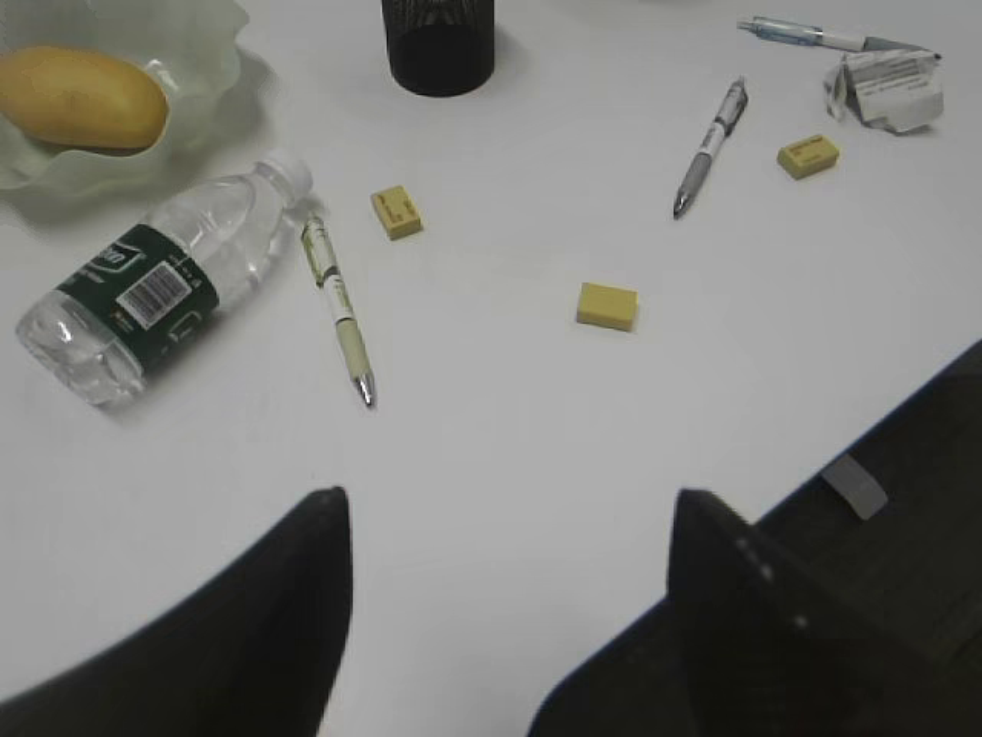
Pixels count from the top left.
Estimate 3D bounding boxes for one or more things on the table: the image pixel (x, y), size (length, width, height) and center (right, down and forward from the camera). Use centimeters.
plastic water bottle: [100, 332], [17.1, 5.1, 5.8], [-15.8, -5.3, 40.7] cm

